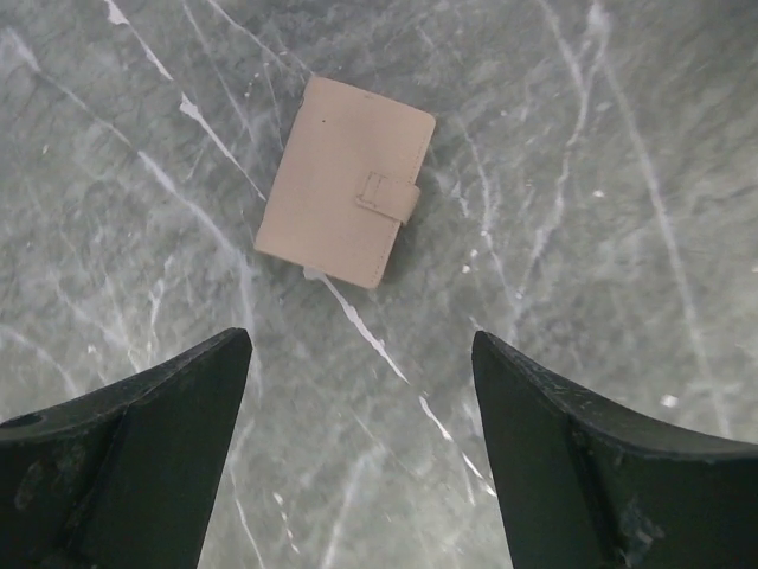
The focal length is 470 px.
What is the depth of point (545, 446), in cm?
9.5
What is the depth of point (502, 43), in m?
0.28
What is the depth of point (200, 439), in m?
0.12
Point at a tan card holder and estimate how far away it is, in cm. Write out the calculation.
Position in the image: (346, 192)
Endpoints: (318, 269), (378, 95)
Span in the image = √((378 - 318)² + (269 - 95)²) = 184 px
Actual span ≈ 10.3 cm
Depth = focal length × actual span / span in the image = 470 × 10.3 / 184 = 26.3 cm
